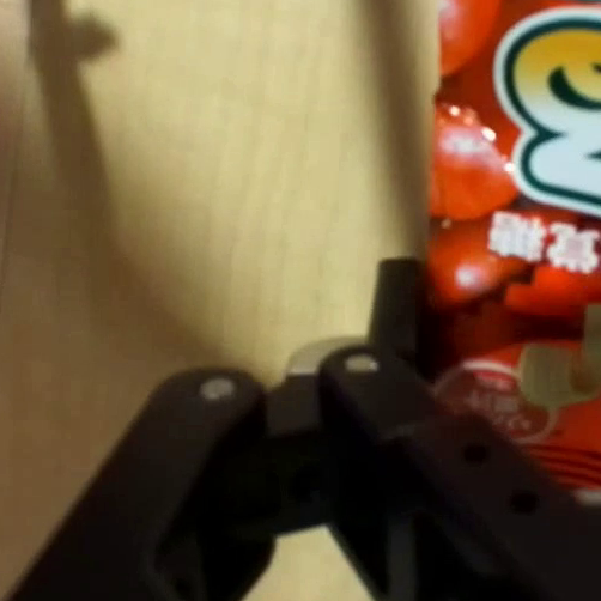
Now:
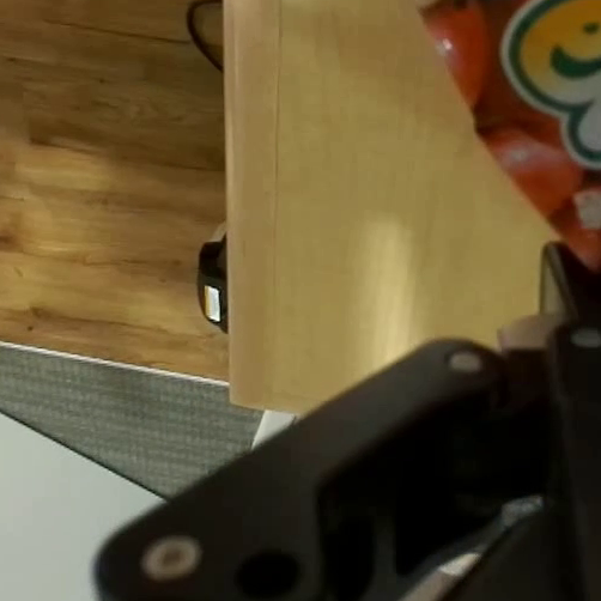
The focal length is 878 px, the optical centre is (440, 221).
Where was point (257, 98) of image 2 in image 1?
out of view
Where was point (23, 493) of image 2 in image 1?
out of view
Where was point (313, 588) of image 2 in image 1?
on the gripper
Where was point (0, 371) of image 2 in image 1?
out of view
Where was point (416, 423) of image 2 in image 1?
on the gripper
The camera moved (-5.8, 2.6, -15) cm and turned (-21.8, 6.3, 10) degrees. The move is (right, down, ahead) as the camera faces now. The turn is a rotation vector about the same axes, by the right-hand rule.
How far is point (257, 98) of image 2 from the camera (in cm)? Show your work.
In image 1: out of view, so can't triangulate
Depth by eye ≈ 34.0 cm
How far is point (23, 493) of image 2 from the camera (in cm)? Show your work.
In image 1: out of view, so can't triangulate
Depth by eye ≈ 149.6 cm
